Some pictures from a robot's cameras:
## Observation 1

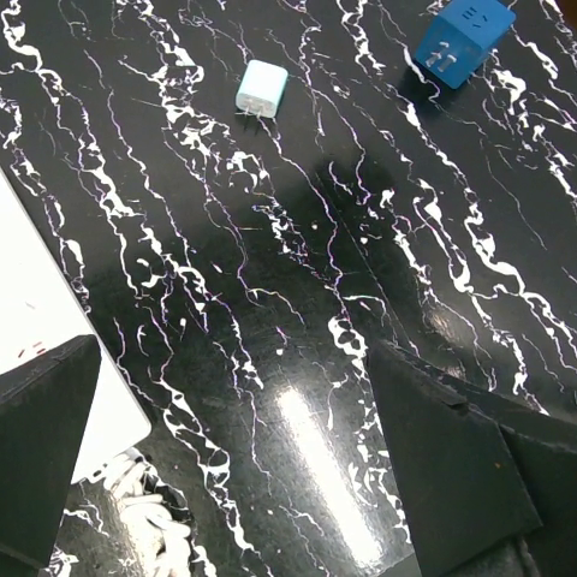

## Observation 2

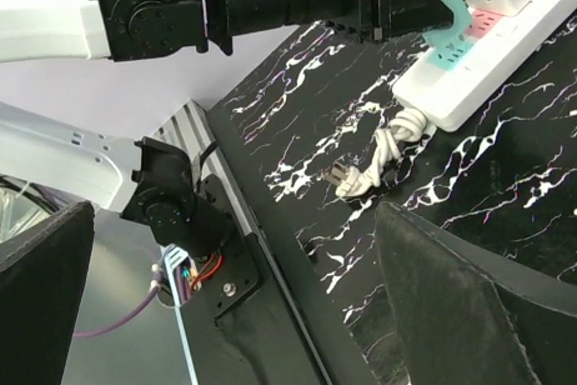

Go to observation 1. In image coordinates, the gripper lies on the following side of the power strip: right.
